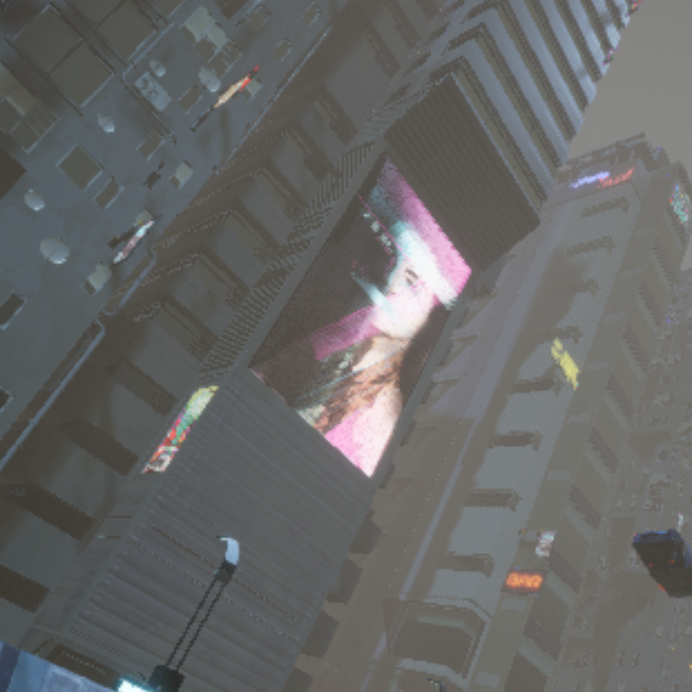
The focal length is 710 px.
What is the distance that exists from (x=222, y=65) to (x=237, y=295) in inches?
377

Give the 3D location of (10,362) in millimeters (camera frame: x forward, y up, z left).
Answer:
(26422, -891, 11121)

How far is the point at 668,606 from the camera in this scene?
195 feet

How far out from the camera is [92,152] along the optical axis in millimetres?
29880

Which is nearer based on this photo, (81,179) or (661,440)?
(81,179)

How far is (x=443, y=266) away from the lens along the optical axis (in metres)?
45.3

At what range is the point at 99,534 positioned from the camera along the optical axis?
1094 inches

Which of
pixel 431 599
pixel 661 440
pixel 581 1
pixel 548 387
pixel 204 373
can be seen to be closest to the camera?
pixel 204 373

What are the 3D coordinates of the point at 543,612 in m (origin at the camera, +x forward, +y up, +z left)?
(50.92, -20.55, -15.20)

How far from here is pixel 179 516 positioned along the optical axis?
27479mm

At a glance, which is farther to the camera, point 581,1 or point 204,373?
point 581,1

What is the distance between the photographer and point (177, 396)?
1250 inches

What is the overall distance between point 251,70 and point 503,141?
532 inches

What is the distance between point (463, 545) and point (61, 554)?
112 ft

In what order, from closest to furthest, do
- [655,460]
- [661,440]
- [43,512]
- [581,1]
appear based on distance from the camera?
[43,512]
[581,1]
[655,460]
[661,440]

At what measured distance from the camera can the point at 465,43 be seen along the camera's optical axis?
39744 mm

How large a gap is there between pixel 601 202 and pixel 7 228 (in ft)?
207

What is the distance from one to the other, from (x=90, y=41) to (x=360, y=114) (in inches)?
598

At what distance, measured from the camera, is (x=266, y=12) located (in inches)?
1445

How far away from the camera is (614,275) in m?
70.4

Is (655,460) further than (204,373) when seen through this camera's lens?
Yes

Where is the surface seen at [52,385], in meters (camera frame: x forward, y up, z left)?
(27.58, -1.71, 10.28)

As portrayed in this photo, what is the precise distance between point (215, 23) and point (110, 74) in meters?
6.03
